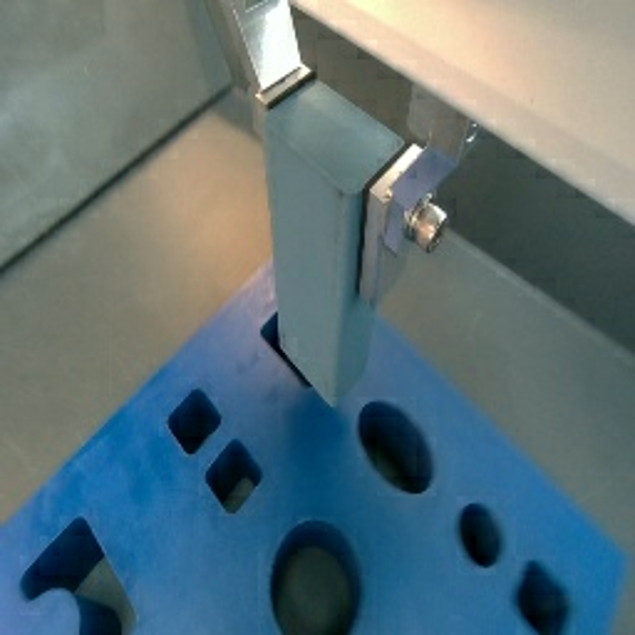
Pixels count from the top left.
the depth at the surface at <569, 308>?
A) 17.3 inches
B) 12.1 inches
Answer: B) 12.1 inches
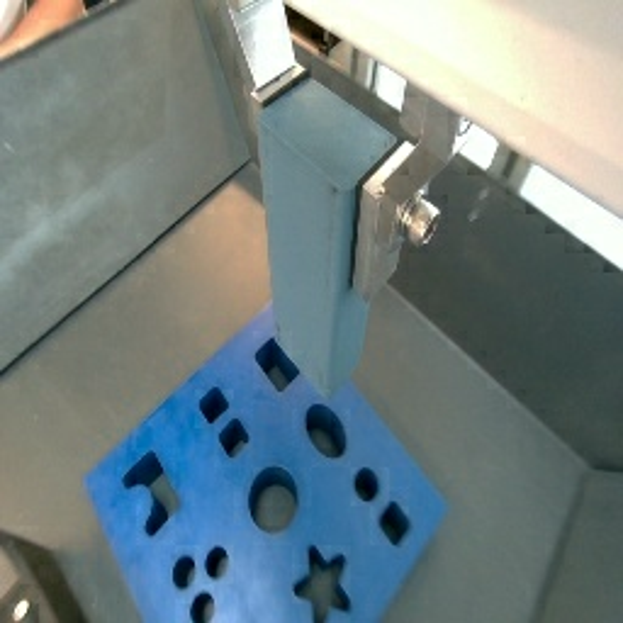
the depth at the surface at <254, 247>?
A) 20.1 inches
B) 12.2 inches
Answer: A) 20.1 inches
